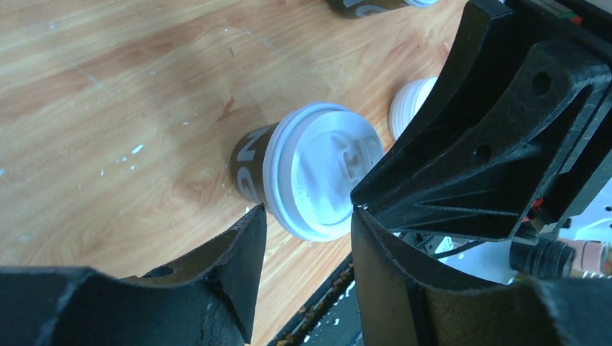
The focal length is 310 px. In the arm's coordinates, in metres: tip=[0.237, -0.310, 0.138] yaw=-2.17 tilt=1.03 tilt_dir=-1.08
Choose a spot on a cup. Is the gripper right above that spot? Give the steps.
Cup: pixel (300, 160)
Spot straight below the gripper: (211, 193)
Gap right in the image ≈ 0.013 m
Gap up in the image ≈ 0.026 m
Image right, in the arm's axes = (cos(yaw), sin(yaw)) = (cos(-2.17), sin(-2.17)) = (-0.564, -0.826)
Image up, in the arm's axes = (-sin(yaw), cos(yaw)) = (0.826, -0.564)
Move = gap right * image right + gap up * image up = 0.013 * (-0.564, -0.826) + 0.026 * (0.826, -0.564) = (0.014, -0.025) m
New position = tip + move = (0.237, -0.310) + (0.014, -0.025) = (0.251, -0.335) m
Length of the move = sqrt(0.014^2 + (-0.025)^2) = 0.029 m
Lined up (within 0.02 m)? 0.029 >= 0.02, so no
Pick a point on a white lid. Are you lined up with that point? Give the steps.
White lid: pixel (411, 96)
Spot straight below the gripper: (211, 193)
Gap right in the image ≈ 0.216 m
Gap up in the image ≈ 0.104 m
Image right, in the arm's axes = (cos(yaw), sin(yaw)) = (cos(-2.17), sin(-2.17)) = (-0.564, -0.826)
Image up, in the arm's axes = (-sin(yaw), cos(yaw)) = (0.826, -0.564)
Move = gap right * image right + gap up * image up = 0.216 * (-0.564, -0.826) + 0.104 * (0.826, -0.564) = (-0.036, -0.237) m
New position = tip + move = (0.237, -0.310) + (-0.036, -0.237) = (0.201, -0.547) m
Length of the move = sqrt((-0.036)^2 + (-0.237)^2) = 0.240 m
Lined up (within 0.02 m)? 0.240 >= 0.02, so no
